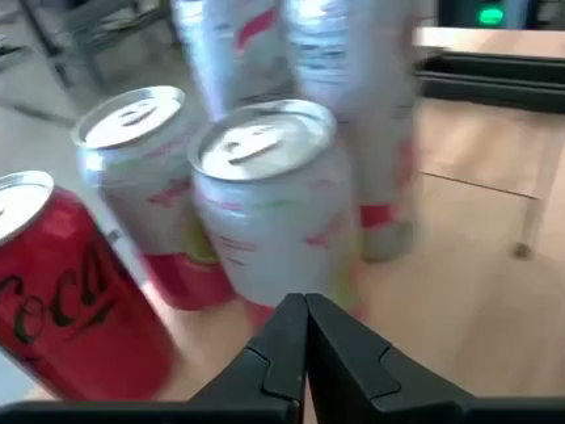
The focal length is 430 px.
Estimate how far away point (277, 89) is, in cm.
23.6
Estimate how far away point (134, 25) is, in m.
3.746
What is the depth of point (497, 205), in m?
0.275
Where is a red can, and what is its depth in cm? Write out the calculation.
Pixel: (42, 289)
Endpoints: (2, 349), (108, 242)
Size in the image = √((108 - 2)² + (349 - 242)²) = 151 px
True size ≈ 5.9 cm
Depth = focal length · true size / size in the image = 430 · 5.9 / 151 = 16.8 cm
